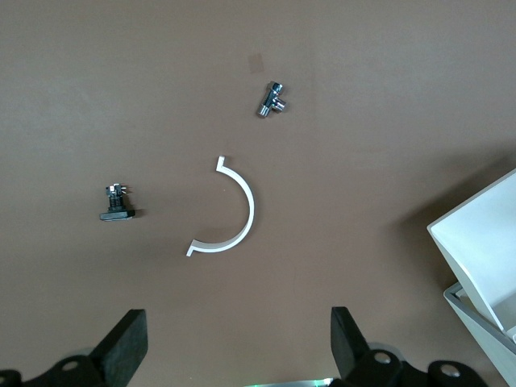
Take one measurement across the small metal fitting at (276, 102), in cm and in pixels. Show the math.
Real span ≈ 3.7 cm
Opposite edges: (264, 98), (284, 106)
Span in the image = √((284 - 264)² + (106 - 98)²) = 22 px
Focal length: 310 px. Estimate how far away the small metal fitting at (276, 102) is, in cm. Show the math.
Distance from the camera = focal length × real span / span in the image = 310 × 3.7 / 22 = 52.1 cm
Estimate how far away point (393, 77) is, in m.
0.533
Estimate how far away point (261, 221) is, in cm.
58.5
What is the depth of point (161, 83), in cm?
53.1
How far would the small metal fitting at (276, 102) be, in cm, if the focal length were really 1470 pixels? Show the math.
Distance from the camera = focal length × real span / span in the image = 1470 × 3.7 / 22 = 247.2 cm
